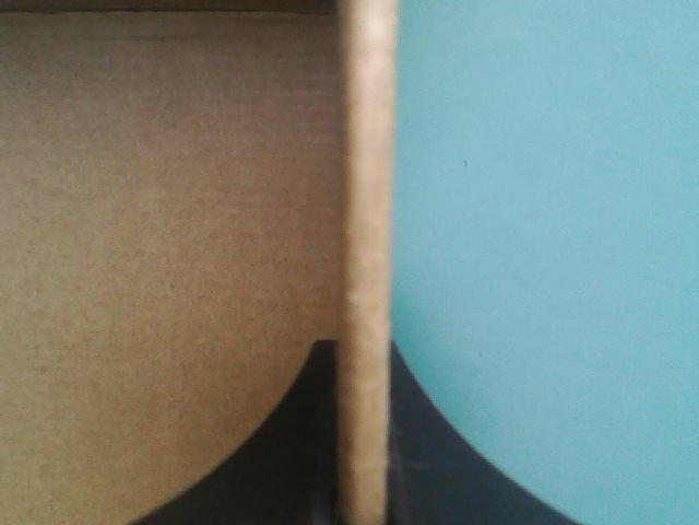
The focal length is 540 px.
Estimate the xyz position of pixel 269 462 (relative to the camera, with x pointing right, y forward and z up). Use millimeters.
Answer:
(-11, 73, -30)

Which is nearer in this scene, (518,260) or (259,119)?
(259,119)

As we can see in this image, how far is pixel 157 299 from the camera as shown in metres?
0.14

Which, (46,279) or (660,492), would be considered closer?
(46,279)

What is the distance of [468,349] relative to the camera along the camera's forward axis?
1.170 feet

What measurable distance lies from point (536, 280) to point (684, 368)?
10.1cm

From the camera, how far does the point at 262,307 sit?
0.15 metres

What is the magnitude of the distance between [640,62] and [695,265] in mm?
149

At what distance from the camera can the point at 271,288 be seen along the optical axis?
14.5 cm

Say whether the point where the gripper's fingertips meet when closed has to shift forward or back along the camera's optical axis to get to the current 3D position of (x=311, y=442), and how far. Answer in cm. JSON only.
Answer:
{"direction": "back", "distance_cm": 4.3}

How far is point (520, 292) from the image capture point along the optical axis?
0.36 meters

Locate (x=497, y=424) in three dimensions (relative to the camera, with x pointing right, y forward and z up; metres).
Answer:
(0.094, 0.343, -0.119)

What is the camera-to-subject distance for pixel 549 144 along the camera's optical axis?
0.39 metres

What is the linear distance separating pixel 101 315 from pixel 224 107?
6.4 cm

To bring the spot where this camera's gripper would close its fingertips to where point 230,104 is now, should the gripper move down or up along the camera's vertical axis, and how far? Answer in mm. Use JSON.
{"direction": "up", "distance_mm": 66}

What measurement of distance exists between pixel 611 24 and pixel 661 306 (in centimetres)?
20.8

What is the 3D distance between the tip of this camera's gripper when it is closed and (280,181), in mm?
54

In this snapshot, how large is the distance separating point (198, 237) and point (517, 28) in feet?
1.16

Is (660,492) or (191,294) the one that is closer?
(191,294)

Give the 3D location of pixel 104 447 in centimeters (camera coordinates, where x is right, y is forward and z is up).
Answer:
(-6.6, 14.8, -5.7)

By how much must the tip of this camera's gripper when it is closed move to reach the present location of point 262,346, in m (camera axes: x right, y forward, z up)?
(-0.025, 0.024, 0.003)

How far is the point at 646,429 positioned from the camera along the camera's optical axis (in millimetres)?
332

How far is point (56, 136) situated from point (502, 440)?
1.004 feet

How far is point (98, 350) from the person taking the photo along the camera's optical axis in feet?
0.48

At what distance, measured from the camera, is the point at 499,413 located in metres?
0.34
